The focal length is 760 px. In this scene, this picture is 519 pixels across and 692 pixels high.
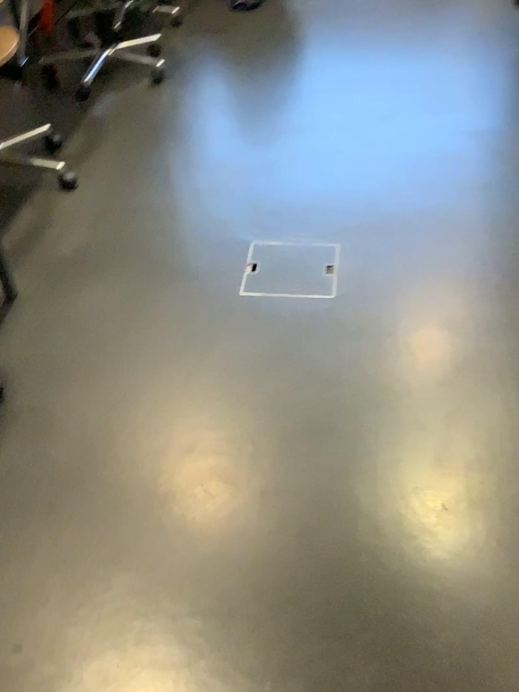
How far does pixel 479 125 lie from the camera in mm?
3025

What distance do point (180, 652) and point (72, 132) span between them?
2.35 meters

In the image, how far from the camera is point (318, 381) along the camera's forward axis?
193cm

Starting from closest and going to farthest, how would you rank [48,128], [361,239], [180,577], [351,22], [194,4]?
1. [180,577]
2. [361,239]
3. [48,128]
4. [351,22]
5. [194,4]

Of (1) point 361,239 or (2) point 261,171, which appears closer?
(1) point 361,239

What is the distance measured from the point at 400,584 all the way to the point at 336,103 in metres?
2.31

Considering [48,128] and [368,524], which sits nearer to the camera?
[368,524]

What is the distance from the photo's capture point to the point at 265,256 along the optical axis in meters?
2.37

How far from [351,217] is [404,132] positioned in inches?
26.8

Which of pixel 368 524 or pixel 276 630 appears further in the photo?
pixel 368 524

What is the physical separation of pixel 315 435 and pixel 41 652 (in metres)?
0.75

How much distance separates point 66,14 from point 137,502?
10.3 ft

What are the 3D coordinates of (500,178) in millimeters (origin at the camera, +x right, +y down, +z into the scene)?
(863, -599, 2694)

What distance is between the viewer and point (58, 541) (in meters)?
1.60

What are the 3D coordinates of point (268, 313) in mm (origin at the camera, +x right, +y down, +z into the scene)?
(27, -91, 2156)

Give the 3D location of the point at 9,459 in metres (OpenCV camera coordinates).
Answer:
(-0.59, 0.27, 1.79)

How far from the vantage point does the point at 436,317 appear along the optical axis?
6.90 ft

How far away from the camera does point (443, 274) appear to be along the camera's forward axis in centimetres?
226

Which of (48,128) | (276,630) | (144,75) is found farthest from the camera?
(144,75)

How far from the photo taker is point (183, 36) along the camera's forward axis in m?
4.03

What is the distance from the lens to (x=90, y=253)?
8.00 feet

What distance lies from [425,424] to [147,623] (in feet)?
2.57

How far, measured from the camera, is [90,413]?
1.89 meters
